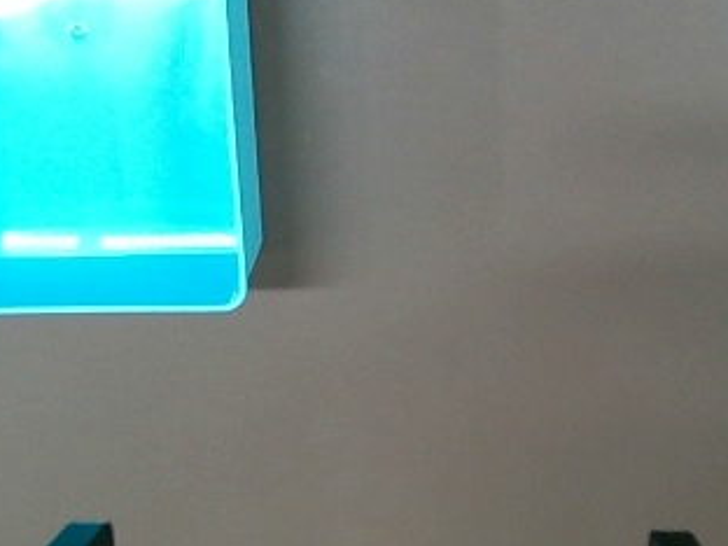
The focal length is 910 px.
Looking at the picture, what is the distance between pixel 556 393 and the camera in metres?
0.635

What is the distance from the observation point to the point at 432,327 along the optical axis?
0.630m

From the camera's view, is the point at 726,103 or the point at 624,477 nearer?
the point at 726,103

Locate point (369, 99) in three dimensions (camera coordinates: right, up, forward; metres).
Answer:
(0.005, 0.115, 0.593)

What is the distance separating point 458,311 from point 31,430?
1.047 ft

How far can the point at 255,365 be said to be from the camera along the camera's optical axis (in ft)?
2.123

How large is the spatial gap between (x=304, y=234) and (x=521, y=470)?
0.757 feet

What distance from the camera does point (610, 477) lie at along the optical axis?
64.9cm

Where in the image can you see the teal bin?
(241, 22)

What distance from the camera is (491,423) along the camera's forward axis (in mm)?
645

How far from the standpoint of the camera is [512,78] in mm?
582

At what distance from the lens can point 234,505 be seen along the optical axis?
67.7 centimetres

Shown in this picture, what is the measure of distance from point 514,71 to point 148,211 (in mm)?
263

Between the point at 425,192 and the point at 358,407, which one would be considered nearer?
the point at 425,192

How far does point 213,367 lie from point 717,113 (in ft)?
1.267

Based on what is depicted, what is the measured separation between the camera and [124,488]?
68.0cm

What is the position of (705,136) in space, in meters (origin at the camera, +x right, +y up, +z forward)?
(0.227, 0.091, 0.581)

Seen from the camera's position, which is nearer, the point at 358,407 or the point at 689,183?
the point at 689,183
